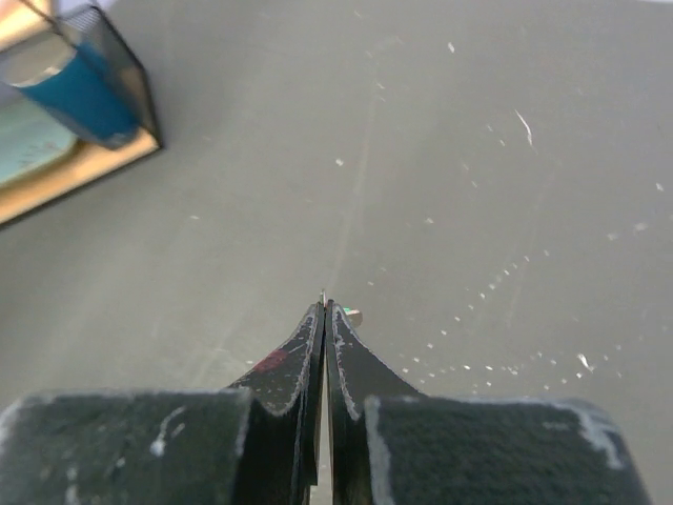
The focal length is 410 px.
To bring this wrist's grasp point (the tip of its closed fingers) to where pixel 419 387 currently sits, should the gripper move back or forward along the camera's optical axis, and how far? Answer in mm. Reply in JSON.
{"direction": "forward", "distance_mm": 162}

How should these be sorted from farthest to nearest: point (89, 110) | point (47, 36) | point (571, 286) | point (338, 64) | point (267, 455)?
point (338, 64) > point (89, 110) > point (47, 36) > point (571, 286) > point (267, 455)

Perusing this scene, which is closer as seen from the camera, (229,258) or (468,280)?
(468,280)

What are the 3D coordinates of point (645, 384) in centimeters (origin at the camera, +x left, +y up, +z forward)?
(-21.2, -8.8, 28.0)

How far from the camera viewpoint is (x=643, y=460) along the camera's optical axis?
0.861 feet

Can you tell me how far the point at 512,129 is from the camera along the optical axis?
39.3 centimetres

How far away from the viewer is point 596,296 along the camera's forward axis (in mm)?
311

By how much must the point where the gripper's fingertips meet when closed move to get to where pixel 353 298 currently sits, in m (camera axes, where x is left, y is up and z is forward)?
(-0.019, -0.016, 0.204)

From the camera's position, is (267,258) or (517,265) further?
(267,258)

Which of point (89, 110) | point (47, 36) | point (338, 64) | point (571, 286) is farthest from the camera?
point (338, 64)

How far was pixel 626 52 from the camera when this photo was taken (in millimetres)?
404

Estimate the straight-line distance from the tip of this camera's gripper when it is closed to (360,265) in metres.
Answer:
0.218

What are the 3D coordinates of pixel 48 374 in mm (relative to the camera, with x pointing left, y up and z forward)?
(272, -112, 385)

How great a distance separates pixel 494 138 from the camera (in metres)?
0.393

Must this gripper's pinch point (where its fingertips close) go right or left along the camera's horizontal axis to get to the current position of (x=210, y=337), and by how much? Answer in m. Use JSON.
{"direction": "left", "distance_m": 0.108}

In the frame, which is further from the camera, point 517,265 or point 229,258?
point 229,258

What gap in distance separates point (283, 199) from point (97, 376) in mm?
239

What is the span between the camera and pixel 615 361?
0.951 ft

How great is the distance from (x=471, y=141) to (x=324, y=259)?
0.600ft

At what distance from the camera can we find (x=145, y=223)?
440 mm

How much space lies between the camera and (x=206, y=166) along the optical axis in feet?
1.498

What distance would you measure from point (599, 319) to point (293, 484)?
0.316 meters

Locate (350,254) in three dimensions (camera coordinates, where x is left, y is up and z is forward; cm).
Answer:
(-1.3, 0.2, 37.2)

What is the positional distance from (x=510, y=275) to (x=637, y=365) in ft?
0.343

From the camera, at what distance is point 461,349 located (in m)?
0.316

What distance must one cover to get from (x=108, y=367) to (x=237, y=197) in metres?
0.202

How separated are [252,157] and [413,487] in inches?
17.58
